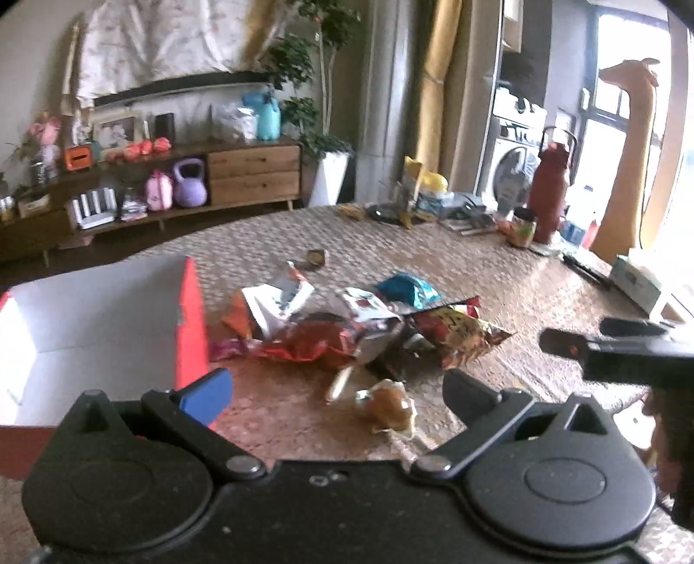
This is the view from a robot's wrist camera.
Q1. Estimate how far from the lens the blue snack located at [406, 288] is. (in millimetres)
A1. I'd say 433 mm.

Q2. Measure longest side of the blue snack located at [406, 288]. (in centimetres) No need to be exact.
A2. My estimate is 9 cm.

